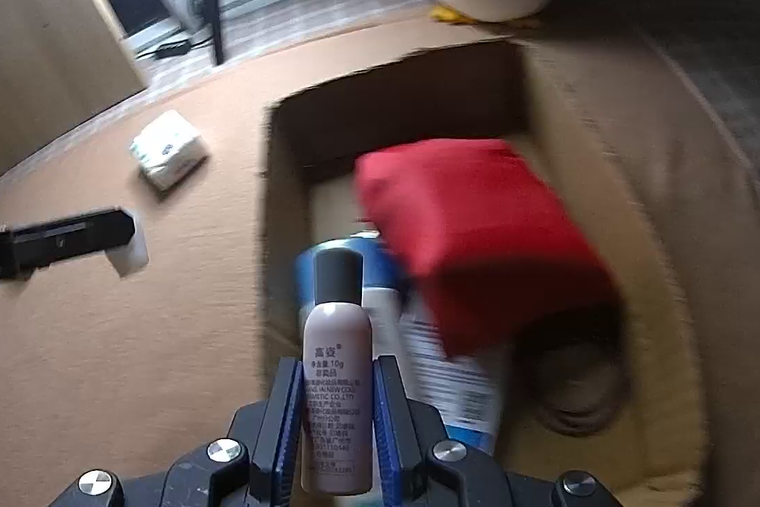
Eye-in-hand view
- If I exchange the positions of the small white bottle at <339, 327> and the red pouch, which way does the small white bottle at <339, 327> travel in this photo, right or left?
- right
- In a pixel editor, which arrow, left or right, would you hold to drag a marker placed on the small white bottle at <339, 327> over to the red pouch?
- right
- If the screen darkens row by row starting at the bottom, which of the red pouch or the small white bottle at <339, 327> goes dark first?
- the small white bottle
- If the picture loses rows of pixels from its top, does the small white bottle at <339, 327> outlast the red pouch?
- yes
